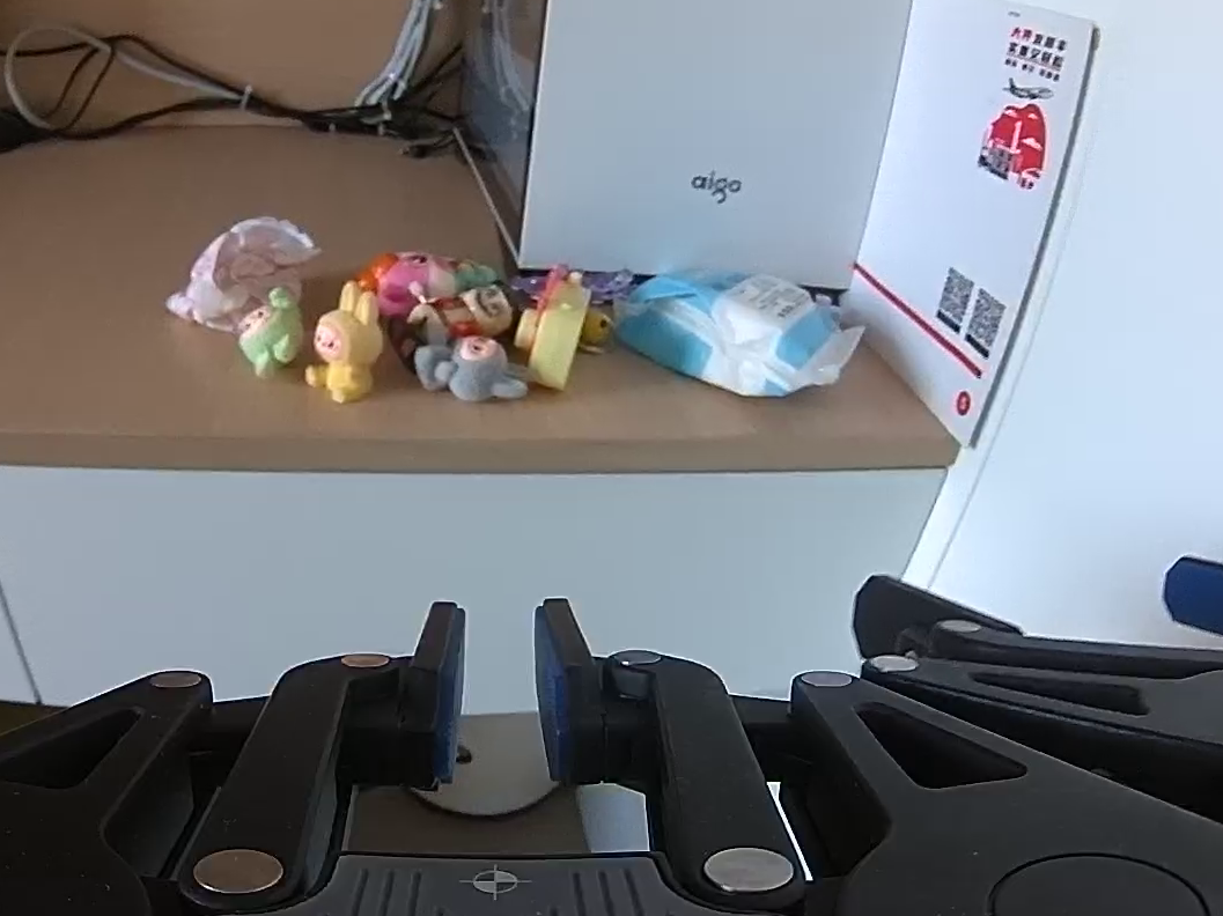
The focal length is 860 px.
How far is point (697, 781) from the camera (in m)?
0.07
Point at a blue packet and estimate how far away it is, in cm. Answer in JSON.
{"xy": [750, 333], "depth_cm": 34.9}
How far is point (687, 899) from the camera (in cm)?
5.8
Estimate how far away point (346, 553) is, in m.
0.36
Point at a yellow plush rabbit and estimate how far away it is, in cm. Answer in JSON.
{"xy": [351, 339], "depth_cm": 34.0}
